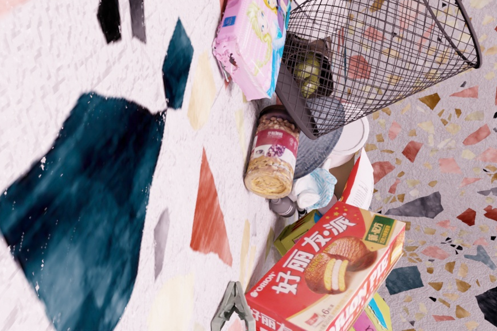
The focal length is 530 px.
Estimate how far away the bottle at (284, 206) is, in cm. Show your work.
Endpoints: (269, 206), (297, 207)
Physical size ~ 4.2 cm
Size in the image = sqrt((297 - 269)**2 + (207 - 206)**2) = 28 px
Depth = focal length * physical size / size in the image = 530 * 4.2 / 28 = 79.5 cm
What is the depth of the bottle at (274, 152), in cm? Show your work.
Endpoints: (281, 105), (265, 198)
Physical size ~ 11.5 cm
Size in the image = sqrt((281 - 265)**2 + (198 - 105)**2) = 94 px
Depth = focal length * physical size / size in the image = 530 * 11.5 / 94 = 64.8 cm
